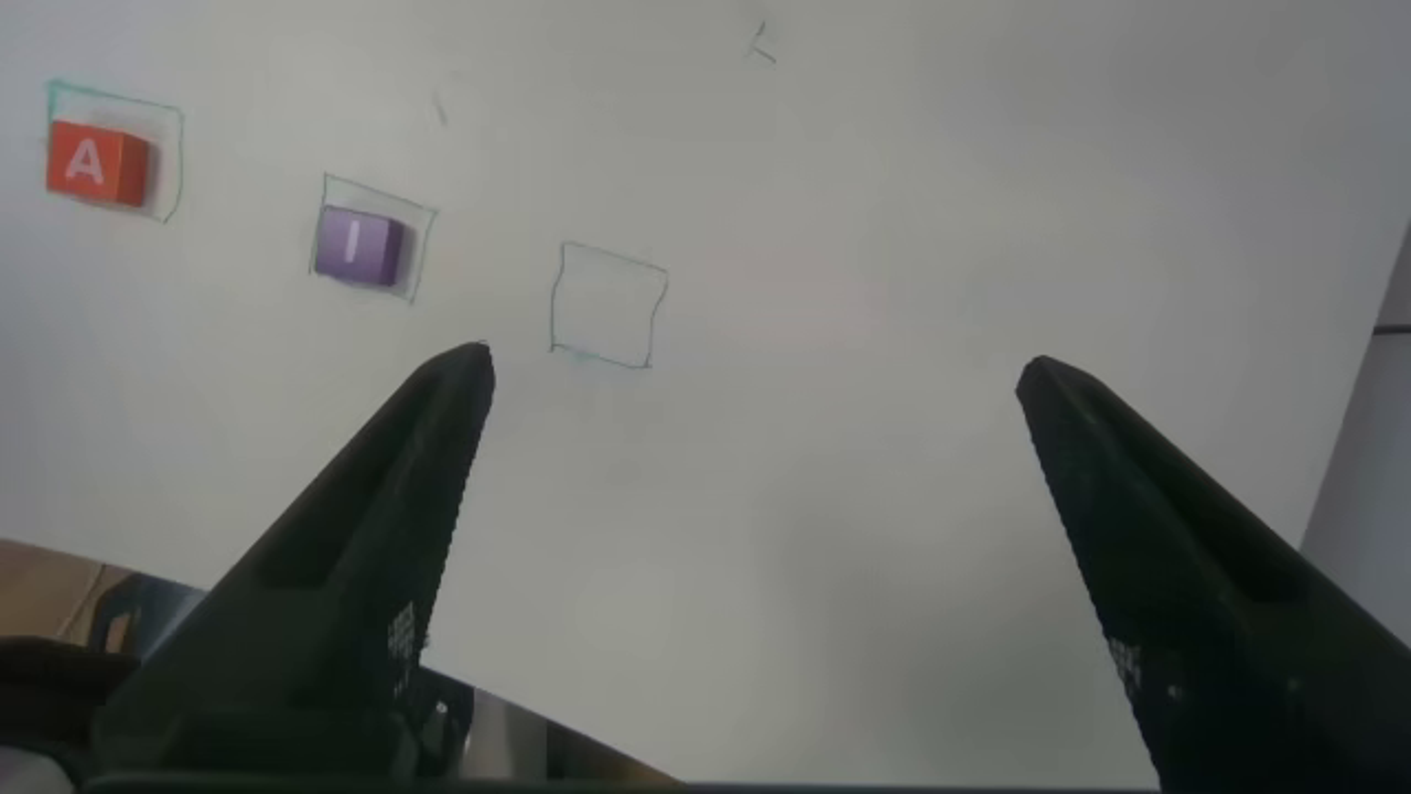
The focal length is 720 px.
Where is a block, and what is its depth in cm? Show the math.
Location: (95, 155)
Opposite edges: (91, 200), (103, 128)
Apparent size = sqrt((103 - 91)^2 + (200 - 128)^2) = 73 px
Real size ≈ 3.1 cm
Depth = focal length * real size / apparent size = 720 * 3.1 / 73 = 30.6 cm
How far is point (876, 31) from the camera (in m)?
0.322
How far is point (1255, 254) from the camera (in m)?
0.338
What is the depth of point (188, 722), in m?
0.062
